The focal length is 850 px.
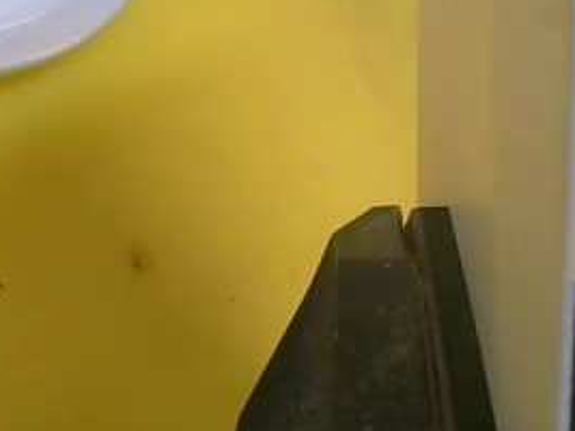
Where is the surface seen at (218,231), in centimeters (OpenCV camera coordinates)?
(-1.2, 0.3, 15.1)

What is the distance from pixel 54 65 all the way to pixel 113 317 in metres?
0.05

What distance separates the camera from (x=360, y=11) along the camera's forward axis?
223mm

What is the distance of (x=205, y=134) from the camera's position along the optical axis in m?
0.16

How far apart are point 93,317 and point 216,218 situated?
3.3cm

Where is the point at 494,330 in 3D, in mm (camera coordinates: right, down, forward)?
(16, 9, 64)

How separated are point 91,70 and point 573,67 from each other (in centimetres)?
11.2

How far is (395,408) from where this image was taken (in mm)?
62

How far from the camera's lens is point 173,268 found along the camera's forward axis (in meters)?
0.14

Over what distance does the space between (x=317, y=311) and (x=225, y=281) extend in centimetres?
7.4

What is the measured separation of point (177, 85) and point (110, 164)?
0.087 feet

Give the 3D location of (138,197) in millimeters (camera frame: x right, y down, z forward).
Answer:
(-24, -3, 143)

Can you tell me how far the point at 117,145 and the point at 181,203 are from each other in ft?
0.05

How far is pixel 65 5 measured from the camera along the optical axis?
13.9 centimetres

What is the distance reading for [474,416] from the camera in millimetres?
62

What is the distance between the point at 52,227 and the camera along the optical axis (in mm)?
130

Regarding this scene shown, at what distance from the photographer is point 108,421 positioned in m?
0.12

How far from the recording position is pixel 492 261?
65 mm
